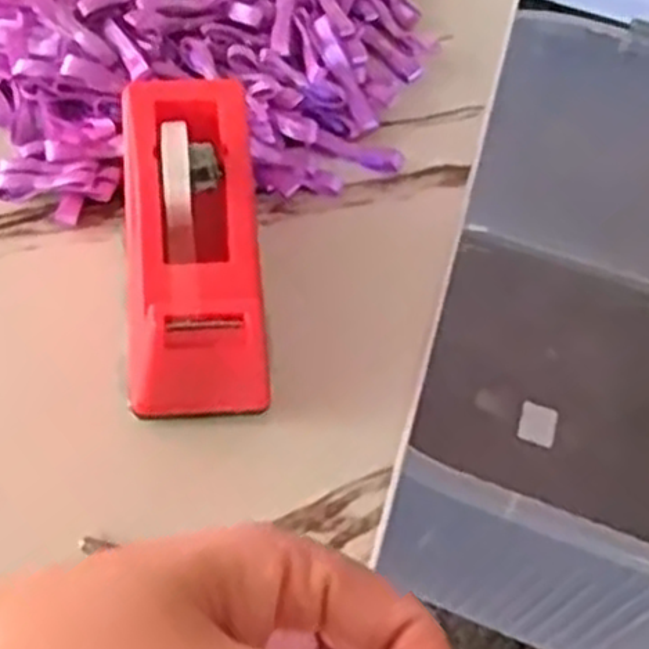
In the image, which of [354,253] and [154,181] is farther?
[354,253]

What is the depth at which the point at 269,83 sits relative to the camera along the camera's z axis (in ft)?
1.652

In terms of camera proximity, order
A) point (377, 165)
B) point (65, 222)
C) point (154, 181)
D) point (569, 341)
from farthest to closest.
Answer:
point (569, 341) → point (377, 165) → point (65, 222) → point (154, 181)

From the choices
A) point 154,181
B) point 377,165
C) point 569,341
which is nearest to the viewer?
point 154,181

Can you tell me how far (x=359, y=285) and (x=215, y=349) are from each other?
12.1cm

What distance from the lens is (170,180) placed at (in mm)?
410

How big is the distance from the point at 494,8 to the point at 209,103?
26.3 centimetres

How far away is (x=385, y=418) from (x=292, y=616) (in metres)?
0.229

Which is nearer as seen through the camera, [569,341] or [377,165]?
[377,165]

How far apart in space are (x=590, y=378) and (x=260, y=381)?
23.42 inches

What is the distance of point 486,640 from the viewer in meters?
1.169

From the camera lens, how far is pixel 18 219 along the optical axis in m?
0.471

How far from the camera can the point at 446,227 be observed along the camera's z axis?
509mm

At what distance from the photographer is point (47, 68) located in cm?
49.4

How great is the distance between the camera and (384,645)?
21.4 cm

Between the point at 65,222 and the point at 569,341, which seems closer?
the point at 65,222

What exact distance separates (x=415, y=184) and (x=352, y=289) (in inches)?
3.21

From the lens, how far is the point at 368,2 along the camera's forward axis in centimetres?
58.8

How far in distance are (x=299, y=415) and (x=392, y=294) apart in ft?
0.285

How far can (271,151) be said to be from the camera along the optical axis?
0.503 metres

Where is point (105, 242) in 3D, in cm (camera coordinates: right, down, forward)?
(-11.0, -4.1, 47.1)

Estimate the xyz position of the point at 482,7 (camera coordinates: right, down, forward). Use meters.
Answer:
(0.100, -0.204, 0.625)

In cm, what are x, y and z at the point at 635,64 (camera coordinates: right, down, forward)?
(26.5, -22.6, 86.4)
